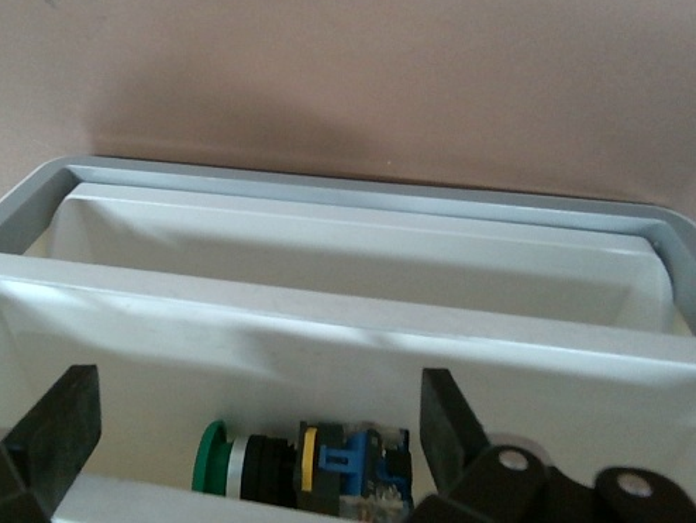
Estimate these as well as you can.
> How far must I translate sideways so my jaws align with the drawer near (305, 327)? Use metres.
It's 0.014 m to the right.
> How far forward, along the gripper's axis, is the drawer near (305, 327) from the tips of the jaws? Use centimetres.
0.7 cm or so.
